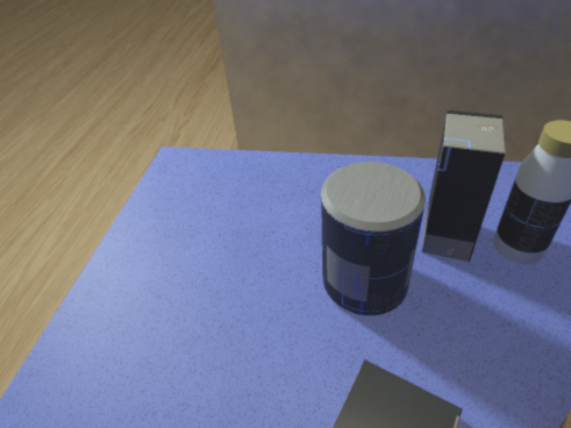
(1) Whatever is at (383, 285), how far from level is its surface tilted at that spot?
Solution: About 90°.
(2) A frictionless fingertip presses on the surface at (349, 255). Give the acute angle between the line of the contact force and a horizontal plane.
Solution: About 0°.
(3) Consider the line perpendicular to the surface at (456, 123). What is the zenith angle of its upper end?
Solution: About 0°.
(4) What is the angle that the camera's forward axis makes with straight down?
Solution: About 45°.
